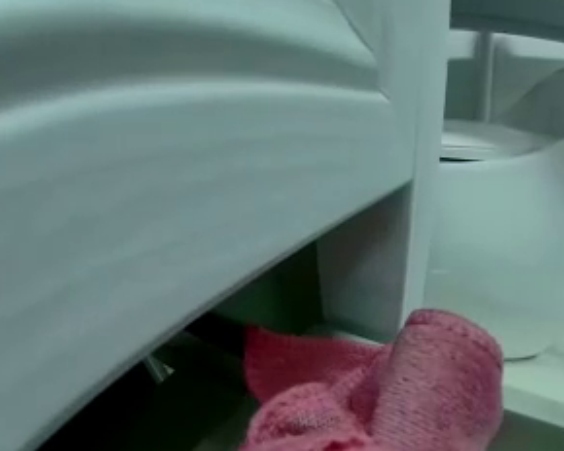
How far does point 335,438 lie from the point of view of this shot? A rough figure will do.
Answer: 58 mm
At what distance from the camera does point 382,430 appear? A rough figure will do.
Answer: 57 mm
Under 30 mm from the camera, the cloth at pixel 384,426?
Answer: no
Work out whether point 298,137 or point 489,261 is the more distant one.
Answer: point 489,261
